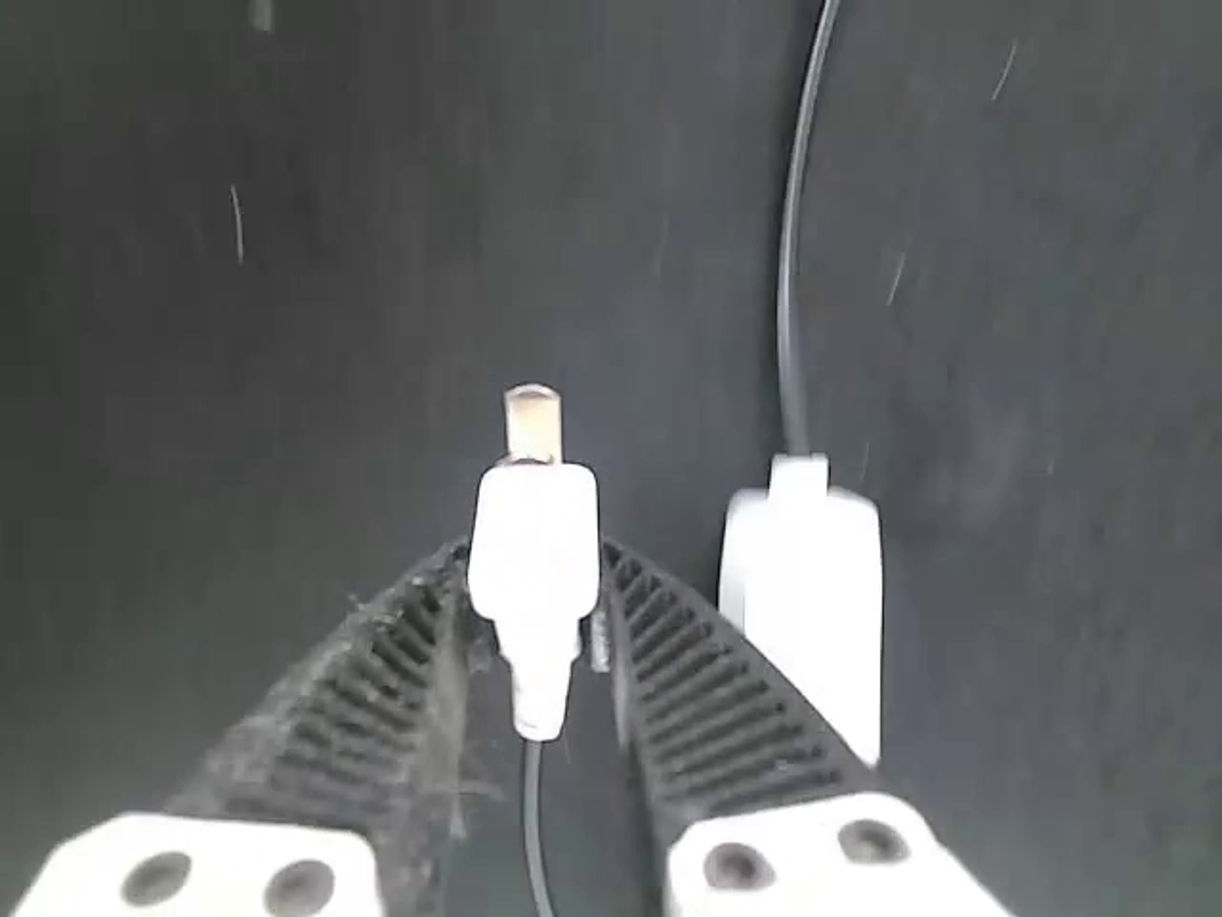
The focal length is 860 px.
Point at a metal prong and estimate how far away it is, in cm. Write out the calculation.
Pixel: (531, 423)
Edges: (533, 384), (533, 459)
Apparent size = 459 − 384 = 75 px
Real size ≈ 1.0 cm
Distance from the camera = focal length × real size / apparent size = 860 × 1.0 / 75 = 11.5 cm
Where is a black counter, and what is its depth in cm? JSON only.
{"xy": [230, 285], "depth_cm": 15.7}
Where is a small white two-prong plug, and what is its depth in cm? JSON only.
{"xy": [535, 526], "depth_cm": 11.5}
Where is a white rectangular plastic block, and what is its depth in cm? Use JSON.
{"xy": [802, 595], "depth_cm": 17.6}
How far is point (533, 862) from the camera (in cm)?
18.8
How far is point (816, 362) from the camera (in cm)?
18.4
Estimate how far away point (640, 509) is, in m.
0.181
